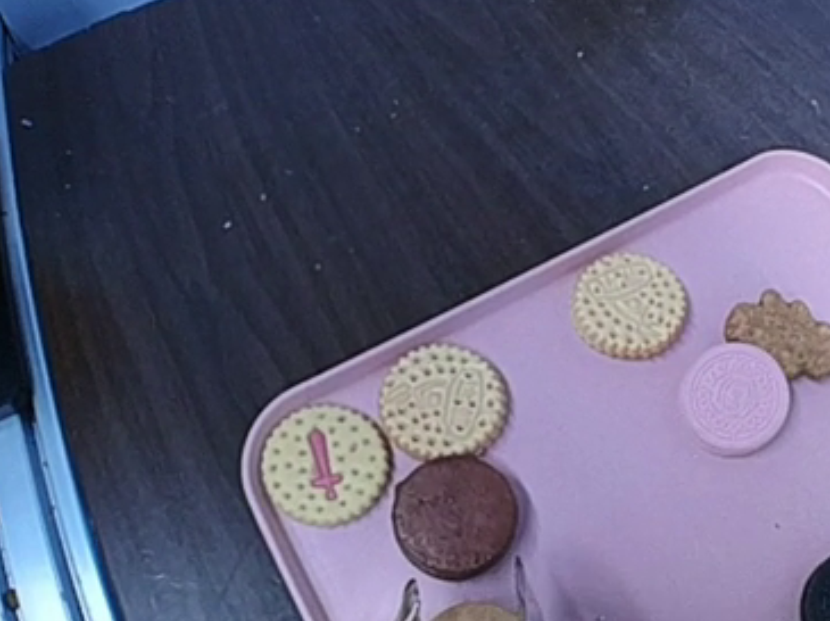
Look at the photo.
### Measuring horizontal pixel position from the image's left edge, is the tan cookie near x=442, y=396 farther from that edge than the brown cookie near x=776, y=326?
No

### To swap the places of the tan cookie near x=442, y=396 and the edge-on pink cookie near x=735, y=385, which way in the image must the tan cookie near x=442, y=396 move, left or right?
Right

